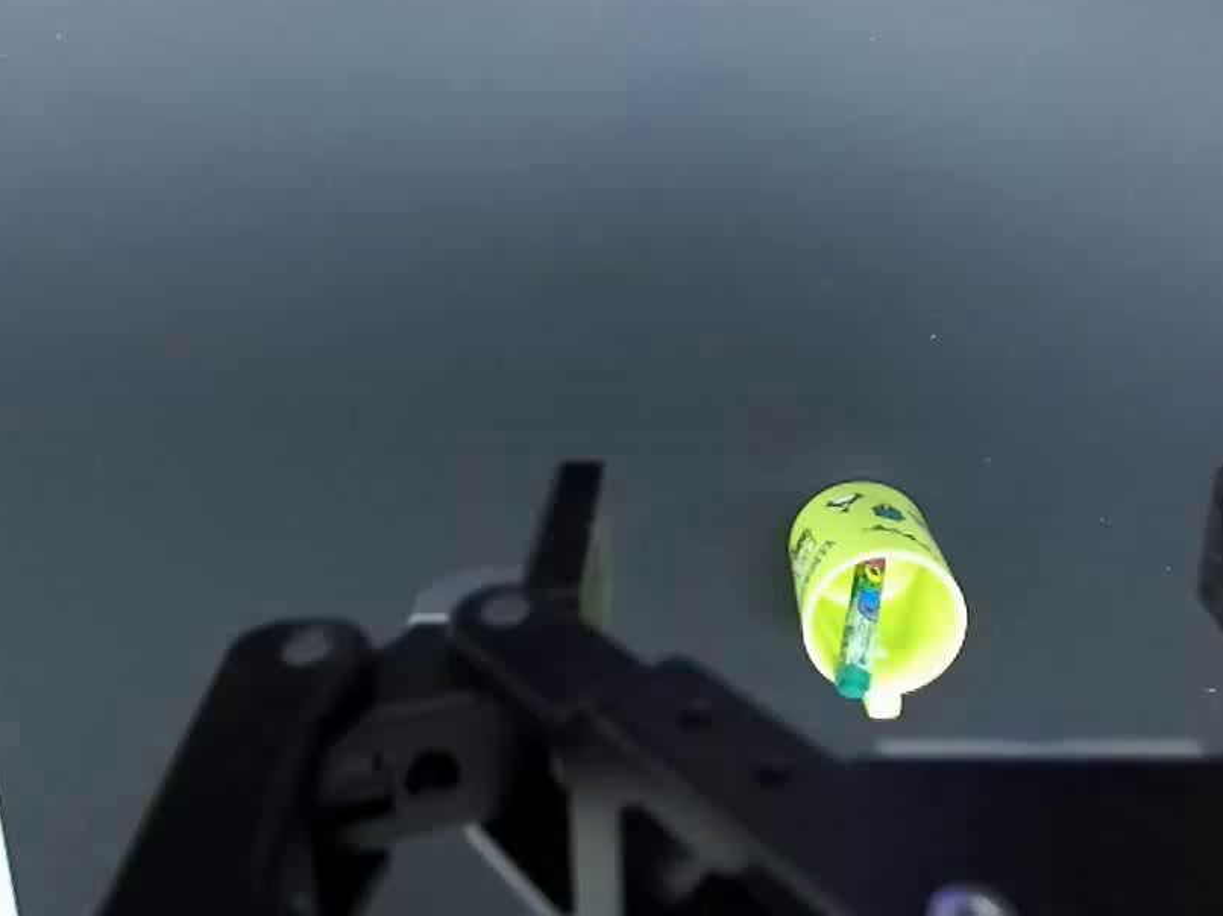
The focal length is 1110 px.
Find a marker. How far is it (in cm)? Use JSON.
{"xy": [864, 599], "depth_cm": 60.6}
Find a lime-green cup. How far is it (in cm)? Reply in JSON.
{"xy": [858, 523], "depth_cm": 62.2}
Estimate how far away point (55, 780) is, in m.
0.72
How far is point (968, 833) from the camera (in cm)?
7.9
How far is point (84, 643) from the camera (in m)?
0.69
